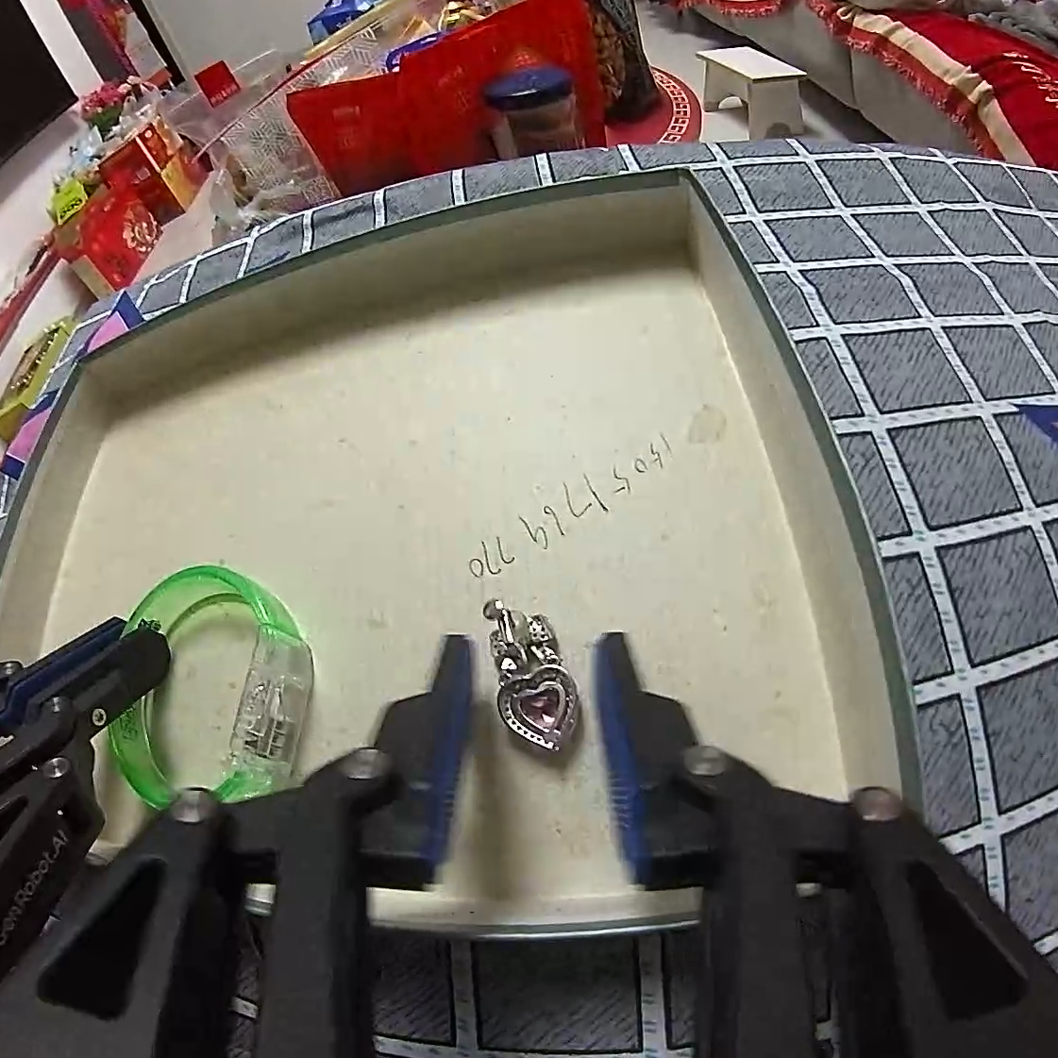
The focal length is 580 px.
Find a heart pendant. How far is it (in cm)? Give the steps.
Location: (537, 705)
Endpoints: (505, 723), (578, 699)
Apparent size = √((578 − 505)² + (723 − 699)²) = 77 px
Physical size ≈ 1.7 cm
Distance from the camera = focal length × physical size ÷ apparent size = 580 × 1.7 ÷ 77 = 12.8 cm
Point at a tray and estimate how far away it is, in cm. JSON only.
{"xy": [553, 403], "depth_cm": 17.3}
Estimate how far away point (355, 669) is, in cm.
14.3
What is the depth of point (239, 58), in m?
0.506
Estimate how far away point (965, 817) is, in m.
0.093
